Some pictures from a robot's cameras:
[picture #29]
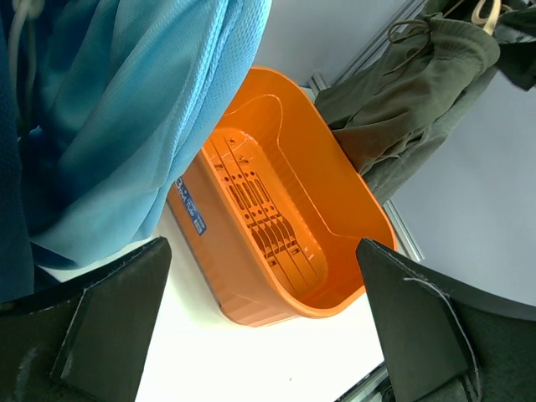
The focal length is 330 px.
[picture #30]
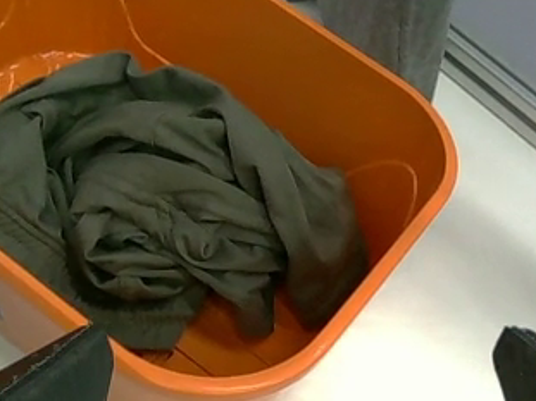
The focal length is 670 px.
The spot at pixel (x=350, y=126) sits 49.5 centimetres from the camera.
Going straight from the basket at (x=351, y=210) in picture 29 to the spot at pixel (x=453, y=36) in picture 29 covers 29.0 centimetres.
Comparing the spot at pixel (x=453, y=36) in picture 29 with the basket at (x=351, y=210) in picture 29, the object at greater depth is the basket at (x=351, y=210) in picture 29.
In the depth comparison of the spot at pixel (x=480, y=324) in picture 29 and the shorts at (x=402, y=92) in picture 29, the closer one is the spot at pixel (x=480, y=324) in picture 29.
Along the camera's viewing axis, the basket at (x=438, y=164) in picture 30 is 42.7 centimetres out.
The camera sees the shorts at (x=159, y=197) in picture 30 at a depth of 41.7 centimetres.
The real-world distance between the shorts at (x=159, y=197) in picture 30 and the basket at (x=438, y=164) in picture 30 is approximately 17.6 centimetres.
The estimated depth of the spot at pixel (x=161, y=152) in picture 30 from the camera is 41.6 centimetres.
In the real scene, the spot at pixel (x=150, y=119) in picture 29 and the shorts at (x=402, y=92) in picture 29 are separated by 41.9 centimetres, point to point.
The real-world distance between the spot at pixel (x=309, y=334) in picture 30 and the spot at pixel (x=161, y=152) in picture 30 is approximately 17.0 centimetres.
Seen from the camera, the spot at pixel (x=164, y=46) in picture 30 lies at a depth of 57.1 centimetres.
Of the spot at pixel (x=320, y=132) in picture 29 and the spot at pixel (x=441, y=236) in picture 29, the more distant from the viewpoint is the spot at pixel (x=441, y=236) in picture 29.
